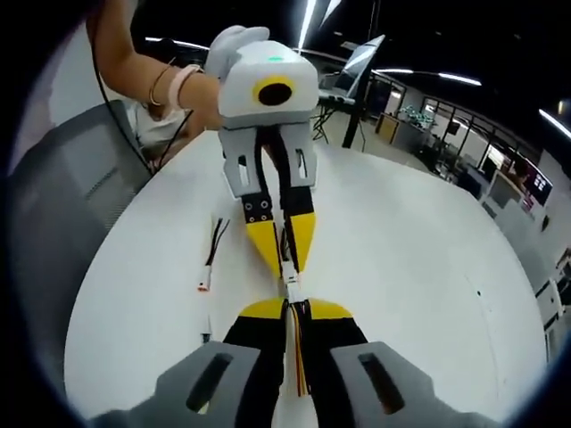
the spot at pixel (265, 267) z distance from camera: 0.186 m
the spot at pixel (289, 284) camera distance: 0.134 m
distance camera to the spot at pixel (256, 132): 0.144 m
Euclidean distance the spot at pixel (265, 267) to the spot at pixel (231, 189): 0.089 m
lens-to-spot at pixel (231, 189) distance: 0.140 m
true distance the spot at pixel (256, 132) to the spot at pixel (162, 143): 0.696 m
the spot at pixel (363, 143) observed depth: 3.287 m
